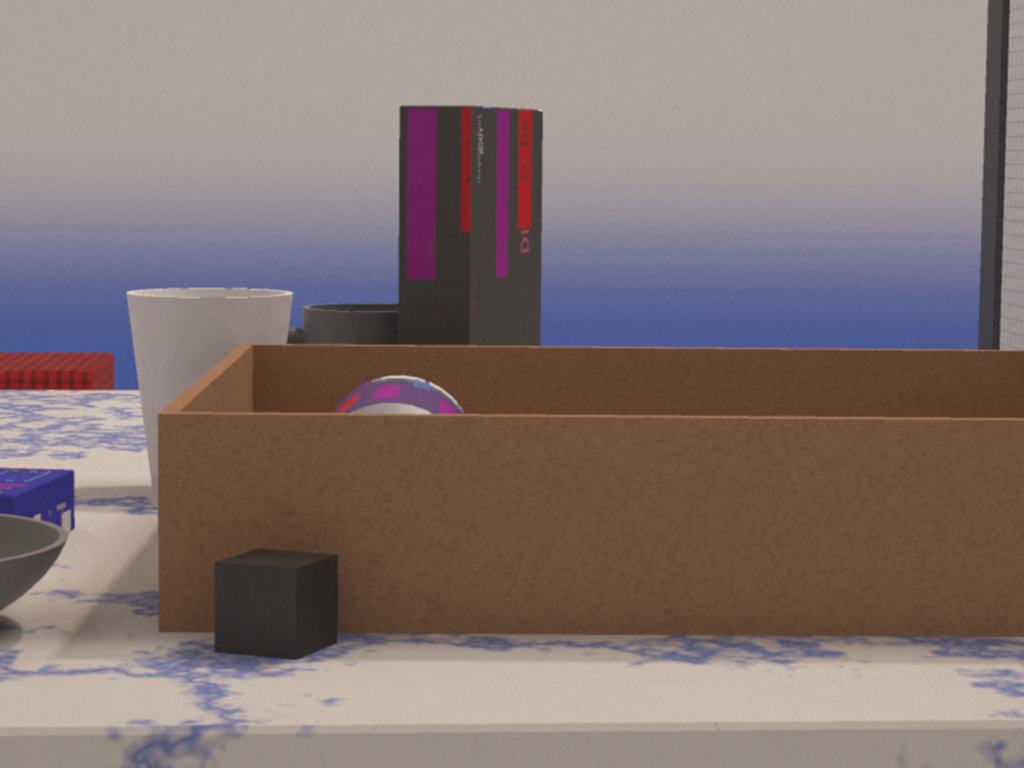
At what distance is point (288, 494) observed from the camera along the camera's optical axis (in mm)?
804

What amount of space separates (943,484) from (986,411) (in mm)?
304

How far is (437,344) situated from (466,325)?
0.018 m

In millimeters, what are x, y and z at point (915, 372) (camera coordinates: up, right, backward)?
(5, 188, -1100)

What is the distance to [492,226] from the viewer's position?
115.3 cm

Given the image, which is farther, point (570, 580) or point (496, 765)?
point (570, 580)

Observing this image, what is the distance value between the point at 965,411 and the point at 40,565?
0.487 metres

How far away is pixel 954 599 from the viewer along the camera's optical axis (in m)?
0.812

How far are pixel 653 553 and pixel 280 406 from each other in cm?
33.0

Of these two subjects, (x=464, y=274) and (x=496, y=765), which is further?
(x=464, y=274)

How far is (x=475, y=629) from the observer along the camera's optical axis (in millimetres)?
810

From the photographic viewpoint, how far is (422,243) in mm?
1137

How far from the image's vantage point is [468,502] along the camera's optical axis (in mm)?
805

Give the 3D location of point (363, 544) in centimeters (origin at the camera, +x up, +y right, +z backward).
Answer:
(-5.5, -5.1, -80.6)

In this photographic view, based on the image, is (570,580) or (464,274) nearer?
(570,580)

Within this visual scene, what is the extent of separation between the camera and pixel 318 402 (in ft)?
3.596

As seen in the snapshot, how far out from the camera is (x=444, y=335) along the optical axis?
3.730 ft

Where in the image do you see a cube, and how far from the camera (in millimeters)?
(276, 603), 766 millimeters
